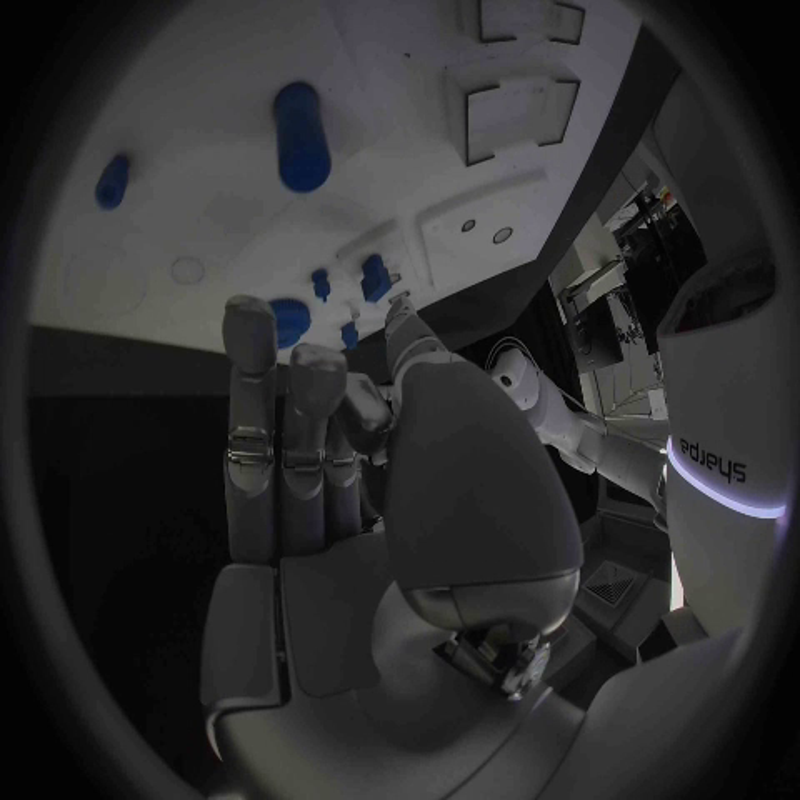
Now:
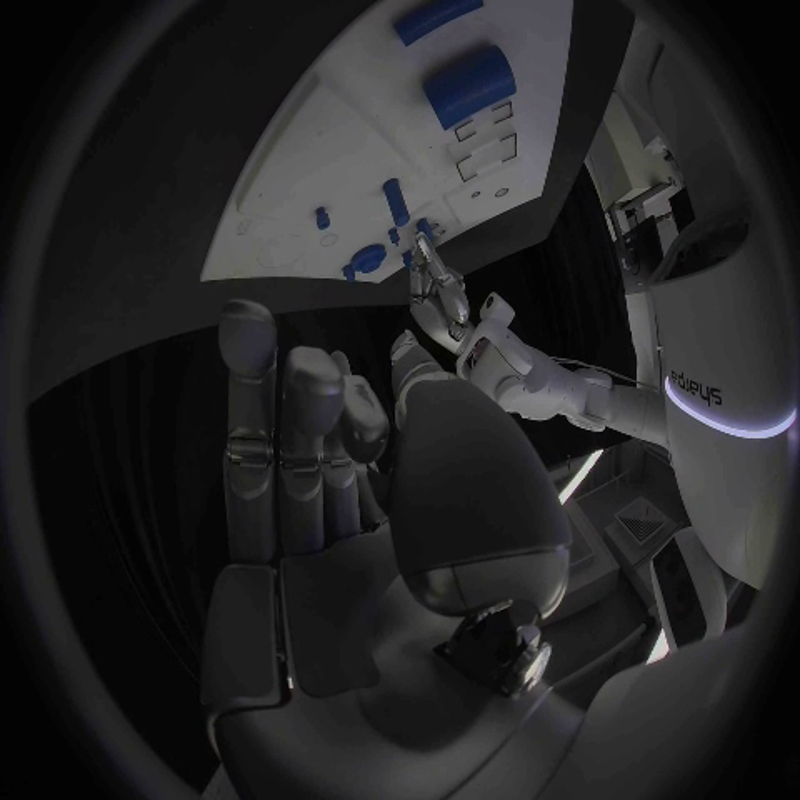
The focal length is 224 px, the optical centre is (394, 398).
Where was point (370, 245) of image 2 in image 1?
[285, 299]
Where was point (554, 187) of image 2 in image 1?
[550, 249]
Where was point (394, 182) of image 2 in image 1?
[318, 96]
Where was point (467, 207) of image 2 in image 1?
[449, 251]
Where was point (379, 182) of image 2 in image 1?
[279, 90]
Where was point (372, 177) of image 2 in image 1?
[261, 66]
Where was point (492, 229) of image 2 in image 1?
[466, 305]
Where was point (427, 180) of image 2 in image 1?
[395, 160]
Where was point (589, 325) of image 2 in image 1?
hidden
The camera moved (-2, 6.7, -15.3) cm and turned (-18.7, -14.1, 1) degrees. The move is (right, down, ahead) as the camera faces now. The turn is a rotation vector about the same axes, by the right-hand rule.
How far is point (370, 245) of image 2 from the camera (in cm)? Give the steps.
In image 1: (285, 299)
Lens distortion: too large to triangulate
Estimated depth ≈ 32.0 cm
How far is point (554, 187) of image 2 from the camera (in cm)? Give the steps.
In image 1: (550, 249)
Lens distortion: too large to triangulate
Estimated depth ≈ 26.8 cm
